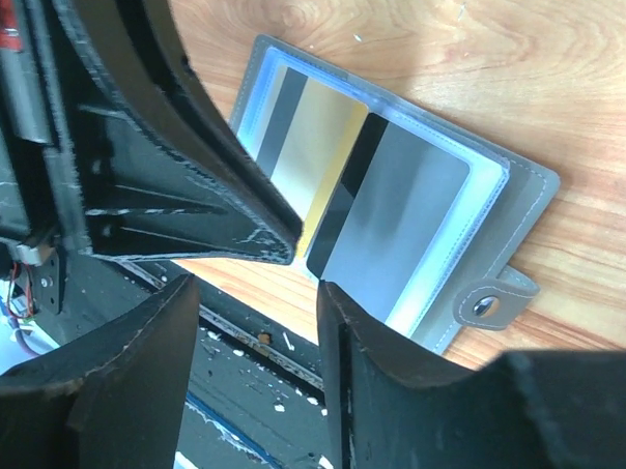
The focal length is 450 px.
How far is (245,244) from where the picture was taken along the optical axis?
0.173m

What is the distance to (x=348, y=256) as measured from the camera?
215 mm

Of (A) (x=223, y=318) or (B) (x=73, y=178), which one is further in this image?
(A) (x=223, y=318)

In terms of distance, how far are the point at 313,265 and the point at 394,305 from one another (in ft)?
0.154

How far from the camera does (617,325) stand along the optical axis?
176 millimetres

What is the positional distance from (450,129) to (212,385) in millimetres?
232

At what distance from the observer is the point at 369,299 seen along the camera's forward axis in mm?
210

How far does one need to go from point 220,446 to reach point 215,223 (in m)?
0.214

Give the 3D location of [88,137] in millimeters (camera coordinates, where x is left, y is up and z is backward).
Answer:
(72, 31, -135)

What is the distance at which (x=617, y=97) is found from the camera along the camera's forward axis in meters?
0.163

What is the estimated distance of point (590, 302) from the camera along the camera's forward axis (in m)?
0.179

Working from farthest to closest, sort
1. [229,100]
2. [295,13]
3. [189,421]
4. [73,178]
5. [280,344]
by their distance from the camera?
[189,421]
[280,344]
[229,100]
[295,13]
[73,178]

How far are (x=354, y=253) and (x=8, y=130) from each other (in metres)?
0.147

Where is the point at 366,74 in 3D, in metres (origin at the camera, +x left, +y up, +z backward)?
(-0.024, 0.074, -0.208)

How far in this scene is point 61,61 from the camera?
0.114 m

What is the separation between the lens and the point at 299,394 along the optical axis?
0.269m

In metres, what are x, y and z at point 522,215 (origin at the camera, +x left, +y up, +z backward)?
(-0.082, 0.007, -0.182)

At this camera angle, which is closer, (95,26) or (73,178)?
(95,26)

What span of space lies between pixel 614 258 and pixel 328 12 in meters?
0.159

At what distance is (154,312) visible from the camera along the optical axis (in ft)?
0.346

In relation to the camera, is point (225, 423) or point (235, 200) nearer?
point (235, 200)

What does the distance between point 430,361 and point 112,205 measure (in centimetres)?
12.1

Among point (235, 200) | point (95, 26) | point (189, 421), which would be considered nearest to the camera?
point (95, 26)
